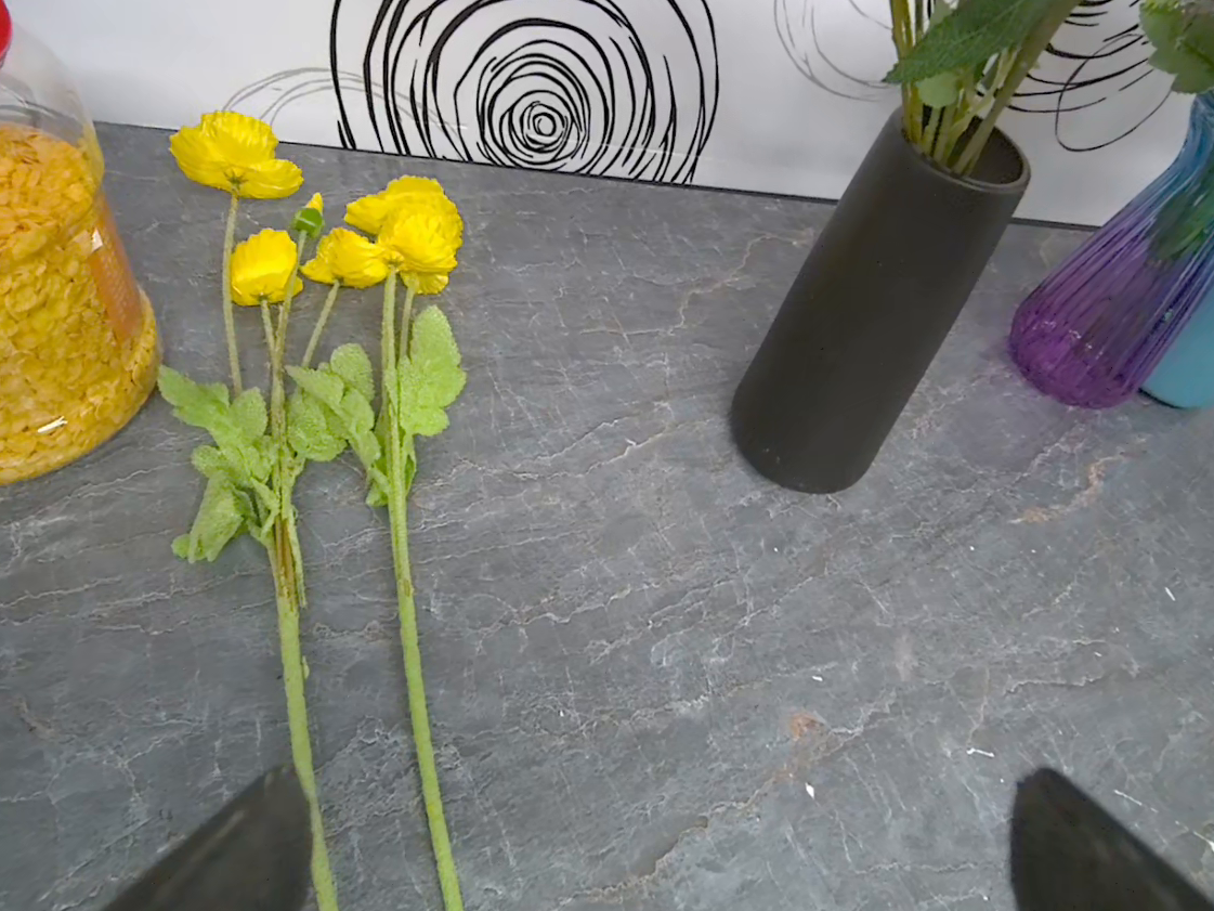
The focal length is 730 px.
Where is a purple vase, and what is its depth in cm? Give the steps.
Position in the image: (1099, 321)
Opposite edges: (1114, 215), (1204, 295)
Apparent span = √((1204 - 1114)² + (295 - 215)²) = 120 px
Actual span ≈ 8.3 cm
Distance = focal length · actual span / apparent span = 730 · 8.3 / 120 = 50.5 cm
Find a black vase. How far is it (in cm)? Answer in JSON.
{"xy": [912, 234], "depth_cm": 33.7}
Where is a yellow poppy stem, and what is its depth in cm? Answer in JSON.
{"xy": [392, 424], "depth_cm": 38.5}
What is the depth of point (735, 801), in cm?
33.8
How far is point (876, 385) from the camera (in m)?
0.40
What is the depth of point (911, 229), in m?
0.34
